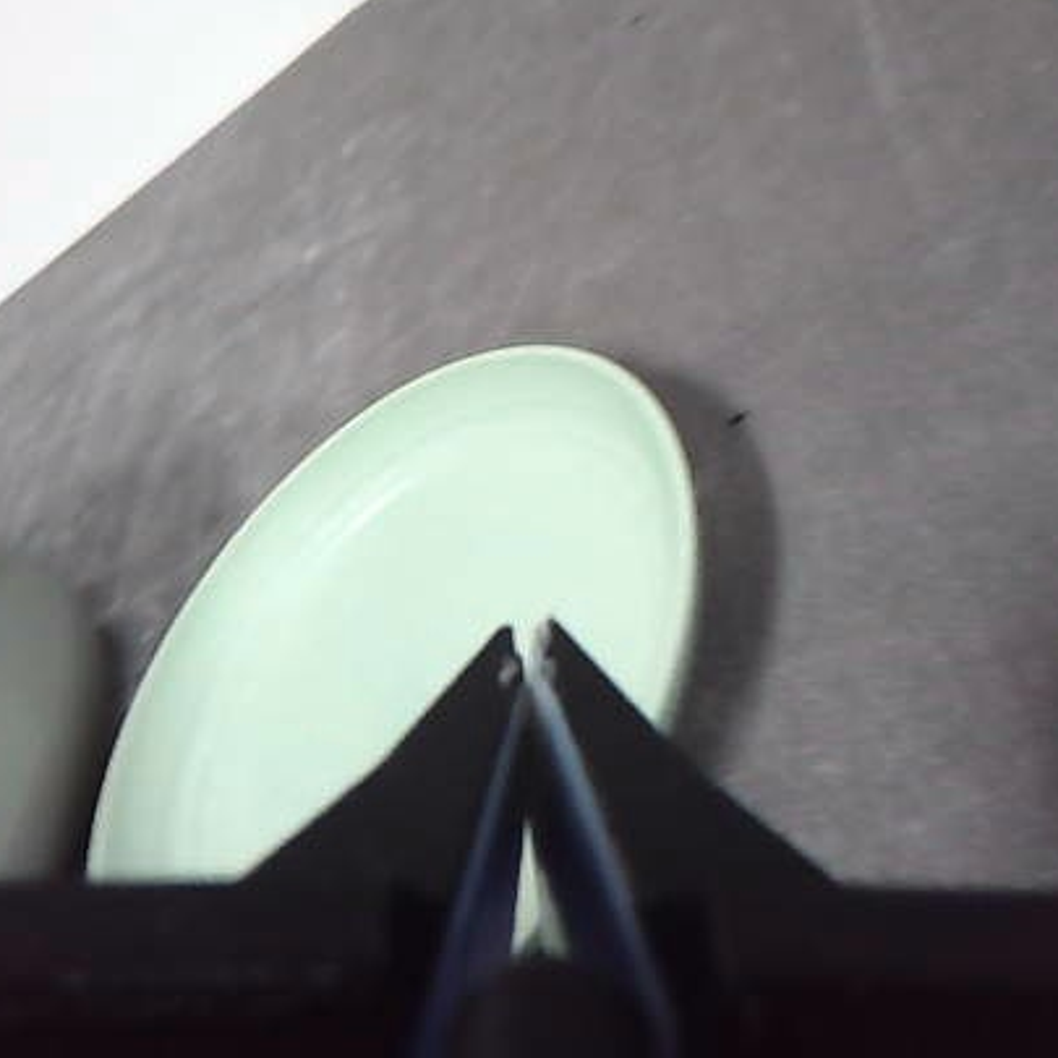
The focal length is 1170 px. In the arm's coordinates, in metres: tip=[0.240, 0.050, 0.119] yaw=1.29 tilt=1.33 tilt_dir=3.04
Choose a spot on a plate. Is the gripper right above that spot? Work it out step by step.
Plate: pixel (513, 489)
Where the gripper would land: (936, 1033)
Gap right in the image ≈ -0.073 m
Gap up in the image ≈ 0.164 m
Image right, in the arm's axes = (cos(yaw), sin(yaw)) = (cos(1.29), sin(1.29)) = (0.277, 0.961)
Image up, in the arm's axes = (-sin(yaw), cos(yaw)) = (-0.961, 0.277)
Move = gap right × image right + gap up × image up = -0.073 × (0.277, 0.961) + 0.164 × (-0.961, 0.277) = (-0.178, -0.025) m
Target = tip + move = (0.240, 0.050) + (-0.178, -0.025) = (0.062, 0.025) m
Length of the move = √((-0.178)² + (-0.025)²) = 0.180 m
Lined up (within 0.02 m)? 0.180 ≥ 0.02, so no
